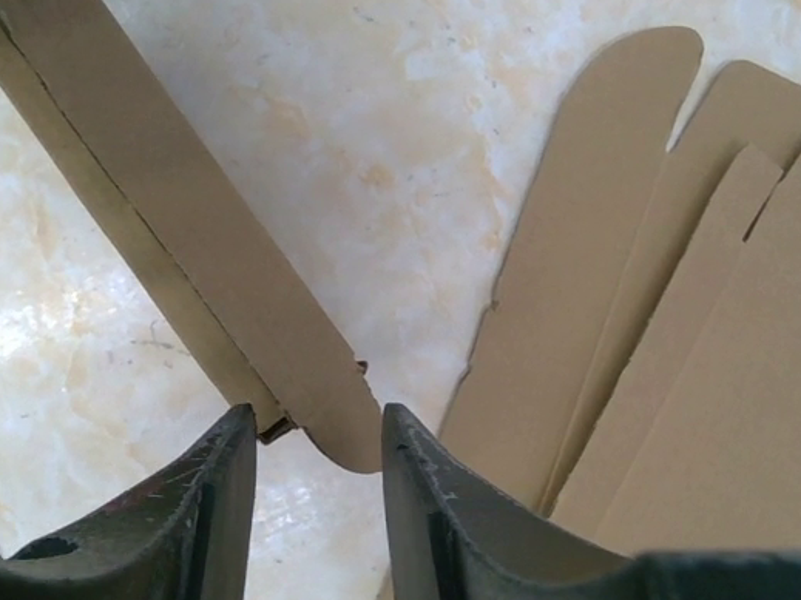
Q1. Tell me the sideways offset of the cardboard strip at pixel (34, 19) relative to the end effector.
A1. left: 0.064 meters

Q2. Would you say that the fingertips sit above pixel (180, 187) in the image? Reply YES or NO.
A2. NO

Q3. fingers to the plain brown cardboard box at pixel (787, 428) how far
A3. 0.288 meters

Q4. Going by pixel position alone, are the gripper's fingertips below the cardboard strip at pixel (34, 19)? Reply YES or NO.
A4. YES

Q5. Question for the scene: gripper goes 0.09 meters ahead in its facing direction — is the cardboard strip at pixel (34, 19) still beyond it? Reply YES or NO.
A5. NO

